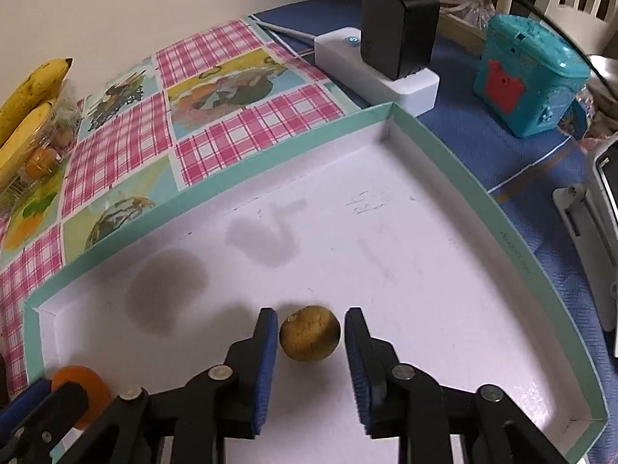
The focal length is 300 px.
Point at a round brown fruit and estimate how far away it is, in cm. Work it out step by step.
Pixel: (310, 332)
Edges: (298, 310), (322, 359)
Apparent size = sqrt((322 - 298)**2 + (359 - 310)**2) = 55 px
Physical size ~ 2.3 cm
Distance = focal length * physical size / apparent size = 300 * 2.3 / 55 = 12.5 cm
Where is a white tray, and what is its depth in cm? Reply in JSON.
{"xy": [362, 219], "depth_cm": 16.1}
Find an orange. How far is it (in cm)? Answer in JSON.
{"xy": [98, 394], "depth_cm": 11.4}
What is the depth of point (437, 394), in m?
0.065
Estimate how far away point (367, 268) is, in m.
0.148
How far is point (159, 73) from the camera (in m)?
0.276
